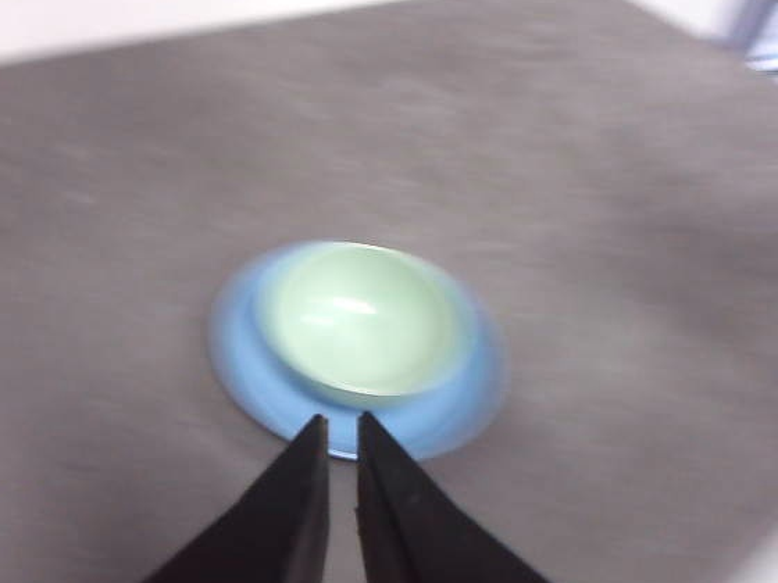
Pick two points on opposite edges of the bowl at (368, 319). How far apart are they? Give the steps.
Physical size ~ 14.1 cm
Edge pixels: (301, 254), (432, 385)
Size in pixels = sqrt((432 - 301)**2 + (385 - 254)**2) = 185 px
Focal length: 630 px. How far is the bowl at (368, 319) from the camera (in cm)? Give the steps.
Distance = focal length * physical size / size in pixels = 630 * 14.1 / 185 = 48.0 cm
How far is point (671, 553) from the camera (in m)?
0.398
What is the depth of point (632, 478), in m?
0.433
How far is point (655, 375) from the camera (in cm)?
49.9
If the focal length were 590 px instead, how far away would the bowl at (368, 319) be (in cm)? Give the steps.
Distance = focal length * physical size / size in pixels = 590 * 14.1 / 185 = 45.0 cm
